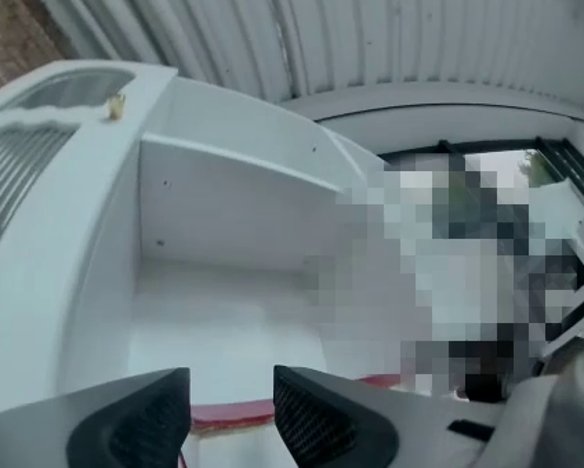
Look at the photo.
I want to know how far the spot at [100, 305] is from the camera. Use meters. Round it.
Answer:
0.11
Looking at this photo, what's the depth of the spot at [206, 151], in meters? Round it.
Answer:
0.24
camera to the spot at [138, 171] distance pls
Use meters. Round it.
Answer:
0.22
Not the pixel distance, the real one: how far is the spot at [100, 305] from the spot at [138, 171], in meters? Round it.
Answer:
0.18
